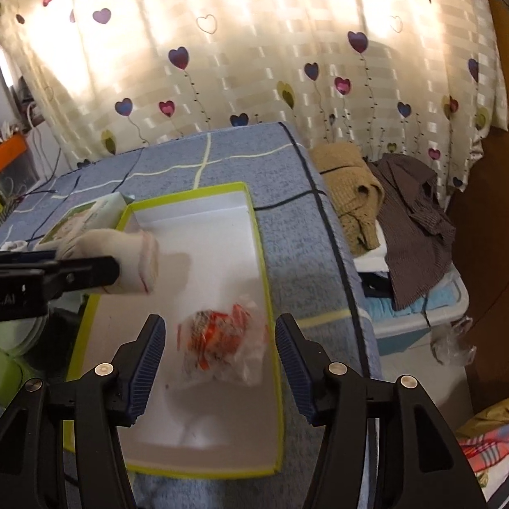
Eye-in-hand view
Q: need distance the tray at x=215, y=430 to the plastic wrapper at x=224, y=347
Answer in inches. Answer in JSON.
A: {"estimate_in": 2.4}
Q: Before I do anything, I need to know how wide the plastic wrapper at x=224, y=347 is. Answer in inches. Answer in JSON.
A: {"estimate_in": 2.4}
